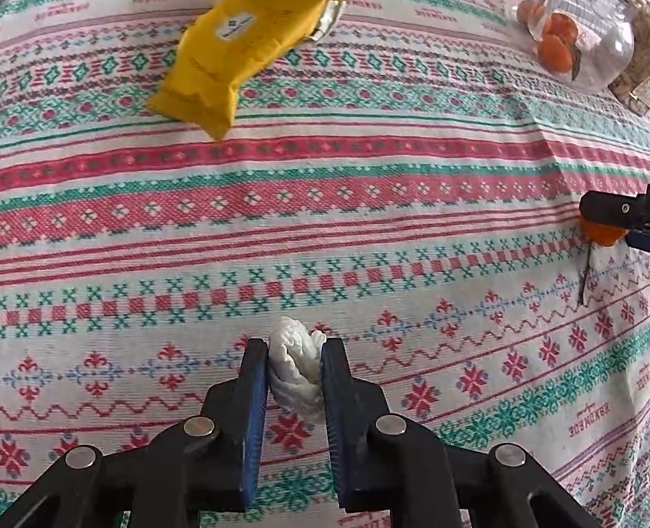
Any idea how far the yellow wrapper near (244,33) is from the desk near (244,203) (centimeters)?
Around 8.6 centimeters
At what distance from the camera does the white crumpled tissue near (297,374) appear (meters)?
Around 0.112 meters
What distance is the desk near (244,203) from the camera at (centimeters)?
Around 16.1 centimeters
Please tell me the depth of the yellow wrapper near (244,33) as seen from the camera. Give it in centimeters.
Around 16.3 centimeters
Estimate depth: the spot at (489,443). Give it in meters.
Around 0.153 meters
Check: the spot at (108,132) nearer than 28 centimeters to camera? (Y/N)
Y
